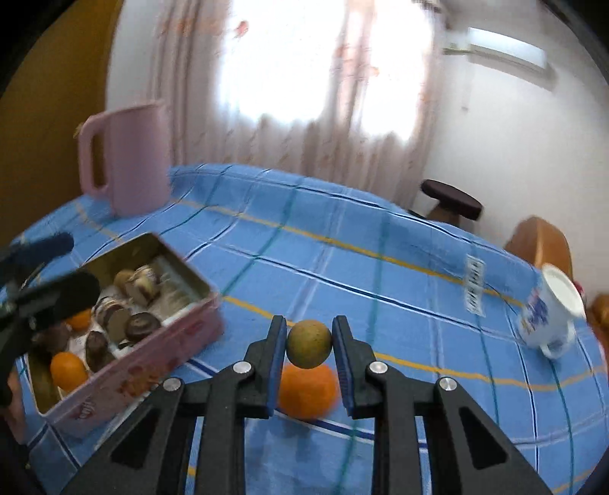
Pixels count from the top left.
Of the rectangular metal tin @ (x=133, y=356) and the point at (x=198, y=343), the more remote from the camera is the point at (x=198, y=343).
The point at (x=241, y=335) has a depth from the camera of 199 millimetres.
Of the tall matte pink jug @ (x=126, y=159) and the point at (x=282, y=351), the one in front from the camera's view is the point at (x=282, y=351).
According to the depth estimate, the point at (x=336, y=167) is 1398 millimetres from the camera.
